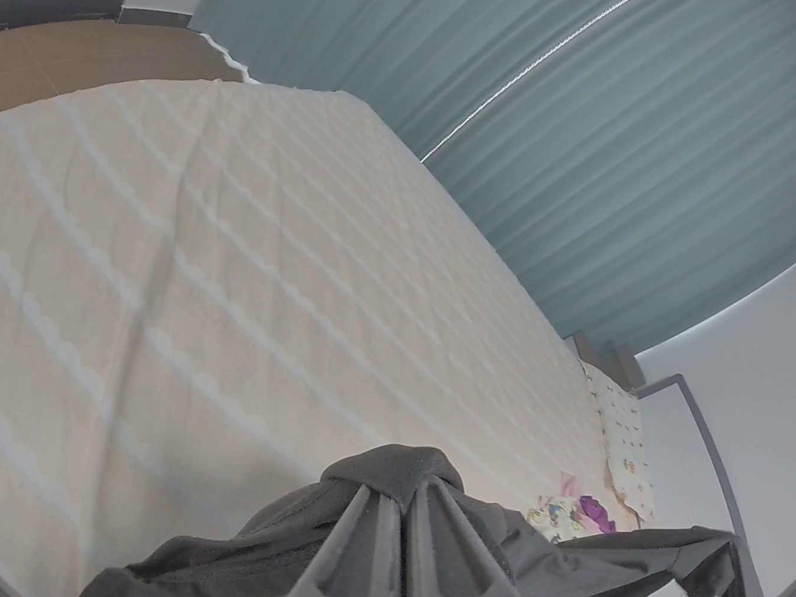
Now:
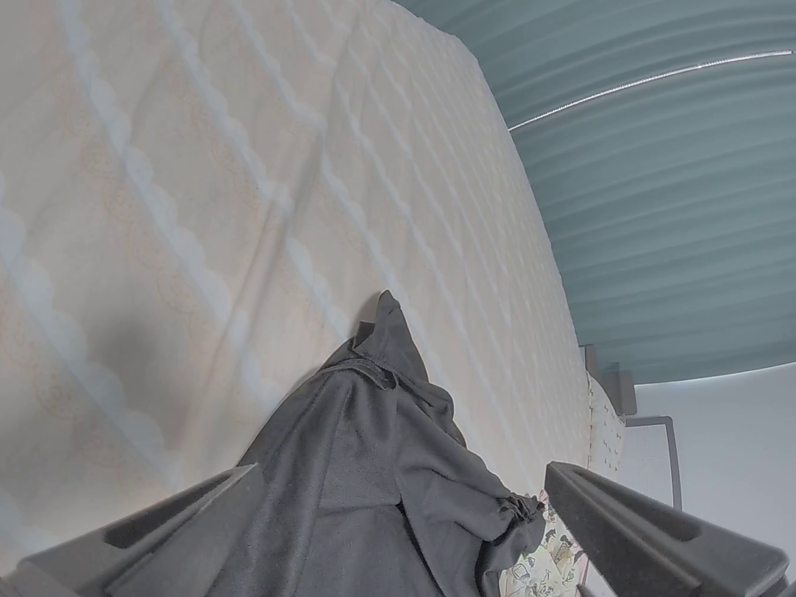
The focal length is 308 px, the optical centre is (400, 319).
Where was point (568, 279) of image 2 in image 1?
[531, 277]
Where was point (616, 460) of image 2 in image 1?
[638, 436]
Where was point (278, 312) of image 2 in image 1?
[144, 388]
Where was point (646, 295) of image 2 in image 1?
[612, 266]
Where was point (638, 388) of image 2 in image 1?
[639, 357]
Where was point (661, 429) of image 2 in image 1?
[675, 389]
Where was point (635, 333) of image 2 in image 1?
[616, 306]
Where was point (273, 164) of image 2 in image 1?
[129, 273]
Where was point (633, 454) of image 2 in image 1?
[655, 423]
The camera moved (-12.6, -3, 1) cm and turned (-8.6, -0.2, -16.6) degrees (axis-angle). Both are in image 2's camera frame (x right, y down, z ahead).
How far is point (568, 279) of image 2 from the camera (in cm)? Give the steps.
Same point in image 1: (531, 277)
Lens distortion: too large to triangulate
Depth by eye ≈ 154.6 cm
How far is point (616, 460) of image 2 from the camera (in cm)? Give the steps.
Same point in image 1: (638, 436)
Lens distortion: too large to triangulate
Depth by eye ≈ 128.5 cm
